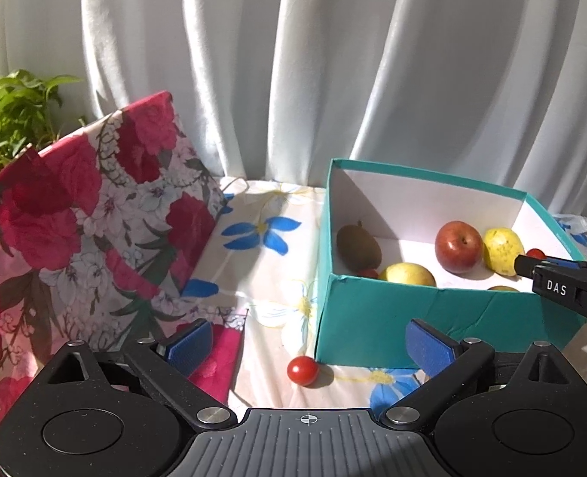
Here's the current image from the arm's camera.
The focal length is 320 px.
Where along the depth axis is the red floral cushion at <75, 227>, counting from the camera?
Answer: 0.230 m
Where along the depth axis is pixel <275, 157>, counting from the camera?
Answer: 0.507 m
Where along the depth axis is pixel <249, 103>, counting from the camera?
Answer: 0.481 m
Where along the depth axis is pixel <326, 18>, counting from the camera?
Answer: 0.358 m
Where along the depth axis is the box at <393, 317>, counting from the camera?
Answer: 0.223 m
